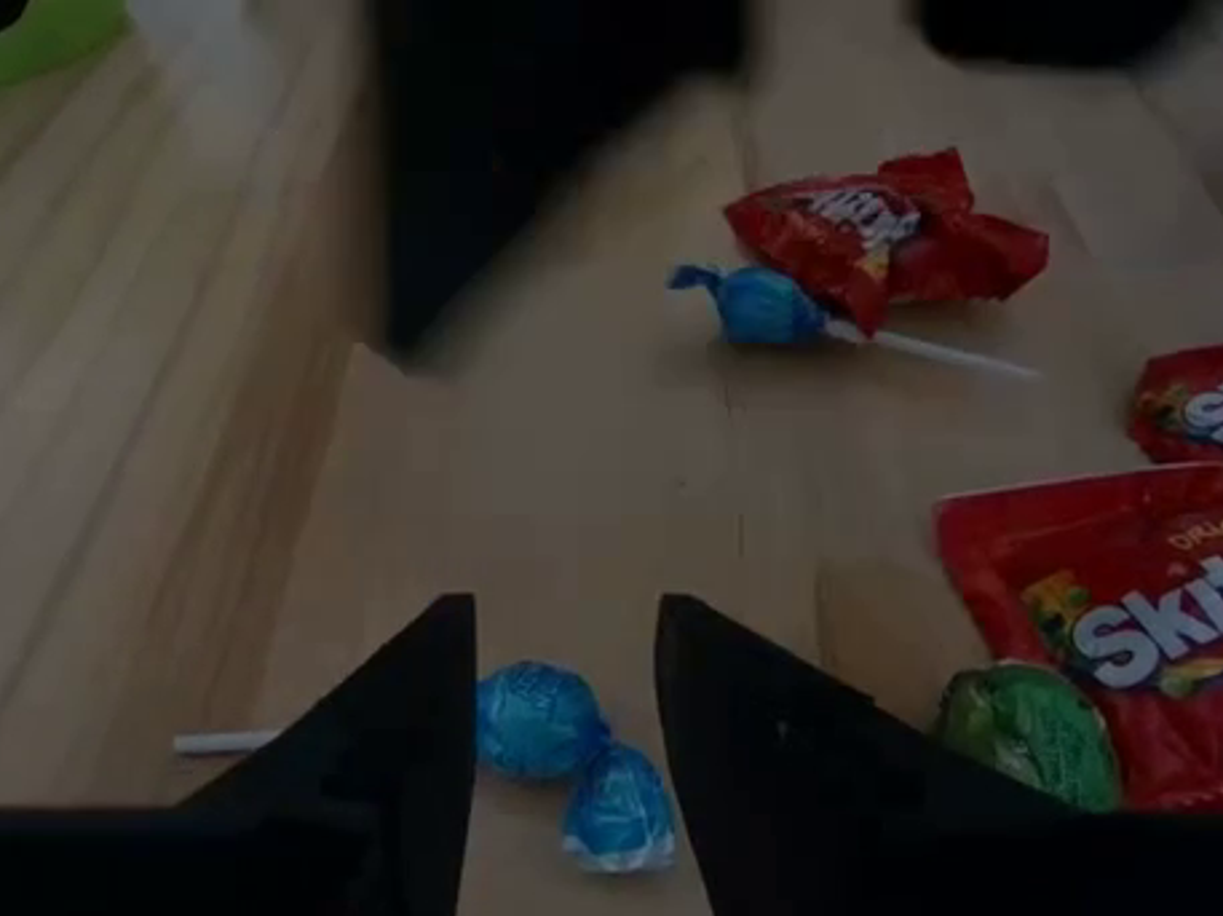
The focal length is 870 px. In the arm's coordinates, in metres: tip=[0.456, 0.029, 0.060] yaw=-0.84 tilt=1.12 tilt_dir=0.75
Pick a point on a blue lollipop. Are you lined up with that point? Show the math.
Blue lollipop: pixel (541, 721)
Spot straight below the gripper: (577, 804)
Gap right in the image ~ -0.005 m
Gap up in the image ~ 0.011 m
Image right, in the arm's axes = (cos(yaw), sin(yaw)) = (cos(-0.84), sin(-0.84)) = (0.667, -0.745)
Image up, in the arm's axes = (-sin(yaw), cos(yaw)) = (0.745, 0.667)
Move = gap right * image right + gap up * image up = -0.005 * (0.667, -0.745) + 0.011 * (0.745, 0.667) = (0.005, 0.011) m
New position = tip + move = (0.456, 0.029) + (0.005, 0.011) = (0.461, 0.040) m
Length of the move = sqrt(0.005**2 + 0.011**2) = 0.012 m
Lined up (within 0.02 m)? 0.012 < 0.02, so yes
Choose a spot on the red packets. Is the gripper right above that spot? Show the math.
Red packets: pixel (1160, 603)
Spot straight below the gripper: (577, 804)
Gap right in the image ~ 0.107 m
Gap up in the image ~ 0.030 m
Image right, in the arm's axes = (cos(yaw), sin(yaw)) = (cos(-0.84), sin(-0.84)) = (0.667, -0.745)
Image up, in the arm's axes = (-sin(yaw), cos(yaw)) = (0.745, 0.667)
Move = gap right * image right + gap up * image up = 0.107 * (0.667, -0.745) + 0.030 * (0.745, 0.667) = (0.094, -0.060) m
New position = tip + move = (0.456, 0.029) + (0.094, -0.060) = (0.550, -0.031) m
Length of the move = sqrt(0.094**2 + (-0.060)**2) = 0.112 m
Lined up (within 0.02 m)? 0.112 >= 0.02, so no
